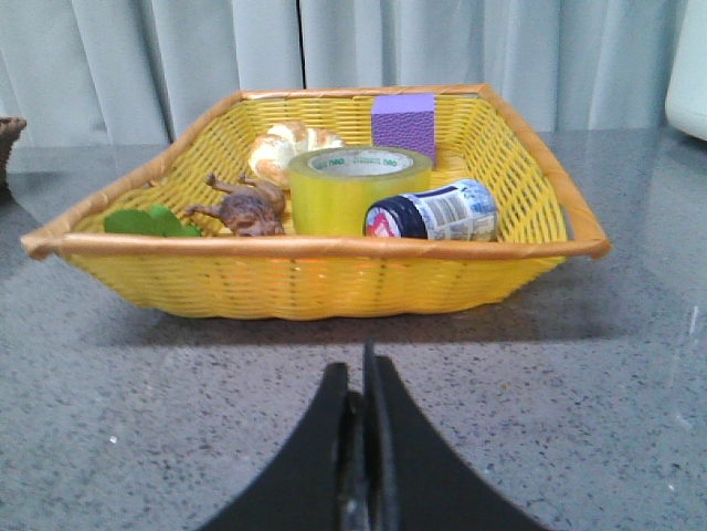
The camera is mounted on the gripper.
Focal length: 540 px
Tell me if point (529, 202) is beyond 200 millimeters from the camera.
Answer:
Yes
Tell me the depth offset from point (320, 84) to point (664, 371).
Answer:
Approx. -458 millimeters
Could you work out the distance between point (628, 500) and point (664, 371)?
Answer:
Approx. 88 millimeters
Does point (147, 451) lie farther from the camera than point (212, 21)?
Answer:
No
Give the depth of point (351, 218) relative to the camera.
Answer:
Approx. 380 millimeters
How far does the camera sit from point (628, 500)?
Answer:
Approx. 198 millimeters
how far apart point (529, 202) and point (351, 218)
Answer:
Approx. 118 millimeters
